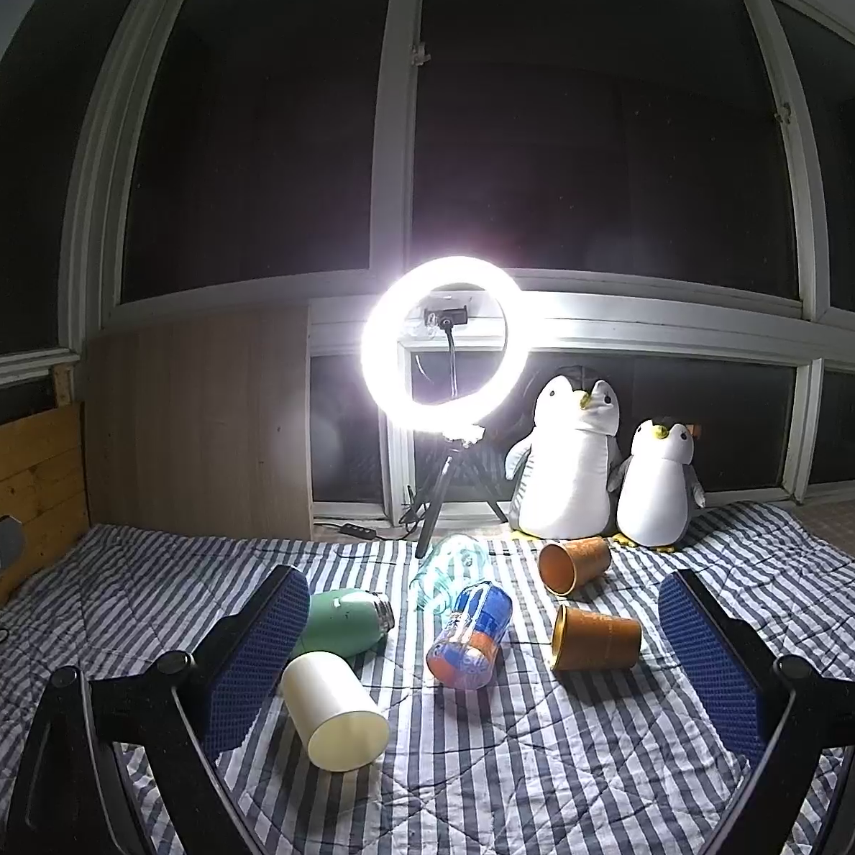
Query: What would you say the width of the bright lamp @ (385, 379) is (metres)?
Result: 0.262 m
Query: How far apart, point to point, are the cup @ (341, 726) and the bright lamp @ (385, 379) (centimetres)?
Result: 44.1 cm
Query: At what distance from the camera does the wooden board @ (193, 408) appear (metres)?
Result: 0.674 m
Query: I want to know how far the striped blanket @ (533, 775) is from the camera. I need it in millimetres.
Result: 290 mm
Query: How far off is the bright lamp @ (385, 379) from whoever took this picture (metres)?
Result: 0.596 m
